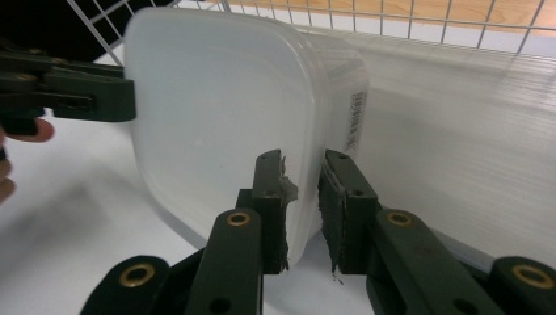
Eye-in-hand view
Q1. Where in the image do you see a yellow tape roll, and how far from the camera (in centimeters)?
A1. There isn't a yellow tape roll in this view.

Q2. Quick check: how far is the surface at column 83, row 247 from the surface at column 508, row 61?
A2. approx 33.5 cm

Q3. Depth of the container at pixel column 223, row 124 from the viewer?
A3. 12.9 cm, roughly.

Q4. Using depth, how far is the surface at column 456, row 51 from the surface at column 241, row 202?
A4. Best guess: 21.9 cm.

